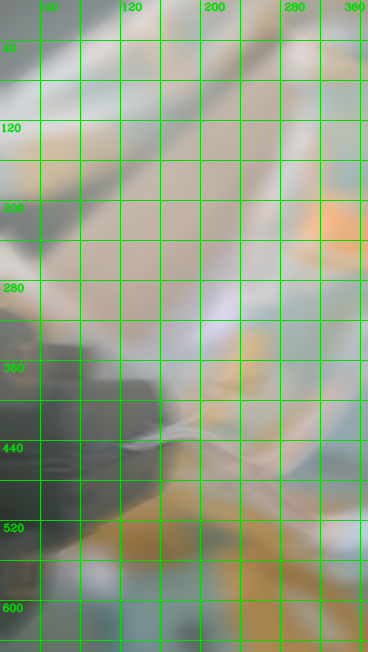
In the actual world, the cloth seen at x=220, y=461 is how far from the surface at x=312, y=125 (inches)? About 4.8 inches
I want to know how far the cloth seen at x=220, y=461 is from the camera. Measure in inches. About 5.8 inches
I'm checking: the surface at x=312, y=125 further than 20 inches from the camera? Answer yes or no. No
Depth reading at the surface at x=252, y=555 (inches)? About 6.3 inches
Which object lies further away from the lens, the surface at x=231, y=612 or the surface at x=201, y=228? The surface at x=201, y=228
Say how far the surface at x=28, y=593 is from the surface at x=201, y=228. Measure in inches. About 5.5 inches
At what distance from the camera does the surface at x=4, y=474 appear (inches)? About 3.0 inches
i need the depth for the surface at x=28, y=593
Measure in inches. About 2.7 inches
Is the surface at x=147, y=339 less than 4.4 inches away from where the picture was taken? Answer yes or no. No
